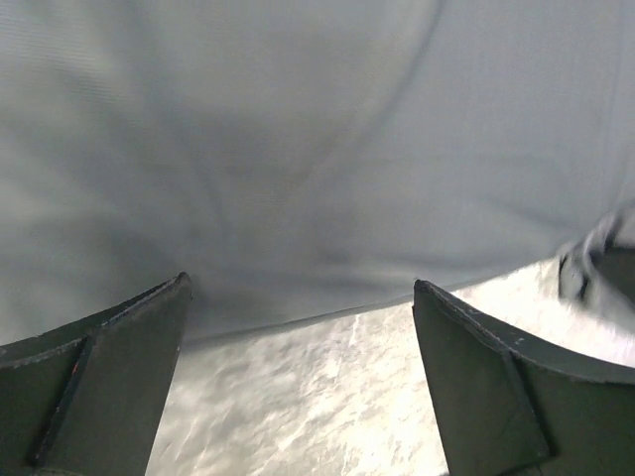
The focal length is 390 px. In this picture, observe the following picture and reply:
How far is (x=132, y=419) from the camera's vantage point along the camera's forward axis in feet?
0.342

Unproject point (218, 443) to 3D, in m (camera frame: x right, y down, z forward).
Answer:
(-0.052, 0.109, 0.207)

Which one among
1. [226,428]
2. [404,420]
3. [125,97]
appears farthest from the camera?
[404,420]

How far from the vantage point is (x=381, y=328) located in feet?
0.788

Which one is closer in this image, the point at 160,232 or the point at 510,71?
the point at 160,232

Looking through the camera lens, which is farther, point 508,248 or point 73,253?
point 508,248

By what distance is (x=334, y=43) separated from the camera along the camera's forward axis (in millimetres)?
177

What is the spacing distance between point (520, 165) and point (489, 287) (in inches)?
3.46

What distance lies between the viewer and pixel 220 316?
0.187m

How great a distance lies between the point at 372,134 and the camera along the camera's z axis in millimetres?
199

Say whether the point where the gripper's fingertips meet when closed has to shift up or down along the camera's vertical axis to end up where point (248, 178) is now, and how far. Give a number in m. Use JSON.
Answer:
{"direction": "up", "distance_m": 0.046}

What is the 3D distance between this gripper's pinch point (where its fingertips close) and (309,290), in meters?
0.058

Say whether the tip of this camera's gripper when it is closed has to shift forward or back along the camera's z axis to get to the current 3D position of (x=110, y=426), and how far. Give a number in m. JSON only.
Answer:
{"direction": "back", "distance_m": 0.056}

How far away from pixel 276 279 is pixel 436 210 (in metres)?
0.107

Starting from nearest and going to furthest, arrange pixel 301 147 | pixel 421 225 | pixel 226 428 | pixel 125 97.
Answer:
pixel 125 97 < pixel 301 147 < pixel 226 428 < pixel 421 225

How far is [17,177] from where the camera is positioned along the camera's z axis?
5.35 inches

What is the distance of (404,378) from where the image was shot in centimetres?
26.4

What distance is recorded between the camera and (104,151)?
146mm

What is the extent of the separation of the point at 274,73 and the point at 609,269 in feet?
0.960

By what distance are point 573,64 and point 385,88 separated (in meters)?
0.157

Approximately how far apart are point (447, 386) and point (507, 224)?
0.194 metres

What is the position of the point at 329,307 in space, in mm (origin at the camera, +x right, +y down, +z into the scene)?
(8, 38, 217)

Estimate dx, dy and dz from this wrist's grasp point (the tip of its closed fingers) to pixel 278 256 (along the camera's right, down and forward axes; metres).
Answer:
(-0.013, -0.010, 0.044)

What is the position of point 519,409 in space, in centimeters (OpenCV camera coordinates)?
(3.8, 3.2, 7.2)

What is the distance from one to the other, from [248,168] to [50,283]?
0.300 feet

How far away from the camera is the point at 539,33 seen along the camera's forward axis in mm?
235
